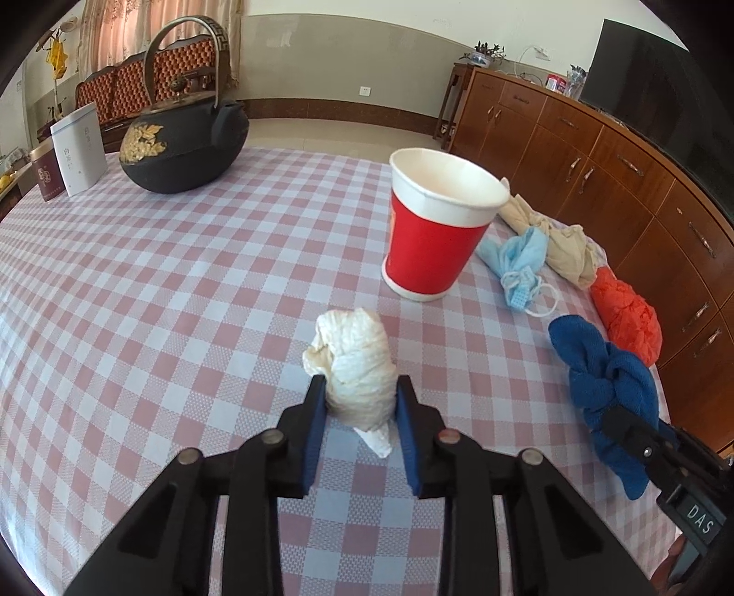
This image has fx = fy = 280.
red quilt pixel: not in frame
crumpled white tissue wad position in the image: (356, 361)
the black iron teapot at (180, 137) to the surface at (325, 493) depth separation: 6.7 cm
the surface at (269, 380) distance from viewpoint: 13.1 cm
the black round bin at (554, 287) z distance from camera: black round bin not found
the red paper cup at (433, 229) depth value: 12.8 cm
